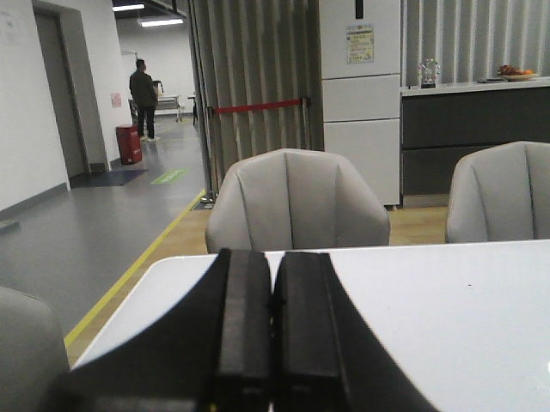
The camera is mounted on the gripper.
Looking at this photo, is pixel <305, 152> farther from the camera than pixel <510, 384>?
Answer:
yep
What margin of depth does pixel <225, 220> have over pixel <520, 265>?
Answer:
32.8 cm
In this picture, how far from the camera is pixel <293, 185>?
Answer:
121.6 cm
Which is closer to where the photo was taken from, pixel <493, 312> or pixel <150, 275>?
Answer:
pixel <493, 312>
Measure the straight-line distance from pixel <150, 275> to pixel <520, 265>.
Answer:
70.8 cm
How much distance lies between pixel <305, 152> and pixel <493, 312>, point to point?
Answer:
70.7 cm
